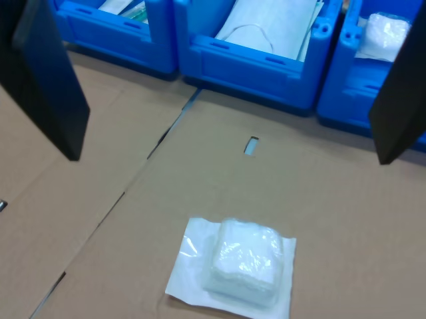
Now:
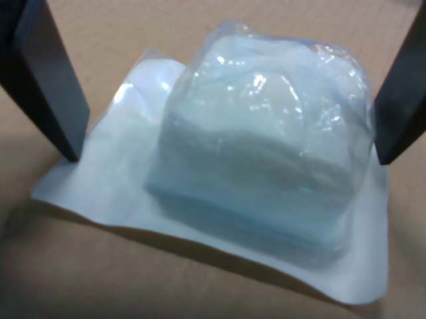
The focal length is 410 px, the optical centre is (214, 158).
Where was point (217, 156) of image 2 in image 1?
[229, 280]
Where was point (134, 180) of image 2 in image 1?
[198, 285]
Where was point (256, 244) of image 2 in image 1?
[245, 308]
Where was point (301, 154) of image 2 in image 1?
[257, 279]
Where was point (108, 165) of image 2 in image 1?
[187, 279]
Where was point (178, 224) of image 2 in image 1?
[217, 303]
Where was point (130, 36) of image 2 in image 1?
[179, 198]
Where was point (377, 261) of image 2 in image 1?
[287, 310]
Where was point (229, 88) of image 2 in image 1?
[232, 257]
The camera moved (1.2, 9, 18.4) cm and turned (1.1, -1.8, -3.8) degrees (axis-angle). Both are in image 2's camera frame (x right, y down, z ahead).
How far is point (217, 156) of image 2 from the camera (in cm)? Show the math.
Same point in image 1: (229, 280)
Lens distortion: small
Corrected for the turn = (229, 280) rotated by (-1.1, 1.8, 3.8) degrees = (234, 290)
Parallax in y = 290 - 156 = 134 px
Pixels from centre = 290 - 158 = 132 px
Depth = (focal length * move down - pixels from centre * move ahead) / parallax = (410 * 9 - 132 * 18.4) / 134 = (3690 - 2428.8) / 134 = 1261.2 / 134 = 9.4 cm
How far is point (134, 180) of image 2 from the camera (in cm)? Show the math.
Same point in image 1: (198, 285)
Lens distortion: small
Corrected for the turn = (198, 285) rotated by (-1.1, 1.8, 3.8) degrees = (202, 293)
Parallax in y = 293 - 180 = 113 px
Pixels from centre = 293 - 158 = 135 px
Depth = (focal length * move down - pixels from centre * move ahead) / parallax = (410 * 9 - 135 * 18.4) / 113 = (3690 - 2484) / 113 = 1206 / 113 = 10.7 cm
